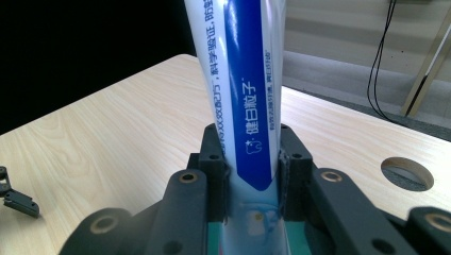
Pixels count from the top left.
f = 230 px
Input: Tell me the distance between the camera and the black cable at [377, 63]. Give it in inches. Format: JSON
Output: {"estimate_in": 48.5}
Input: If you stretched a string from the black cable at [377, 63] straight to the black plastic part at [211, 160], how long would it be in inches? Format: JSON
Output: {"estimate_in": 57.0}
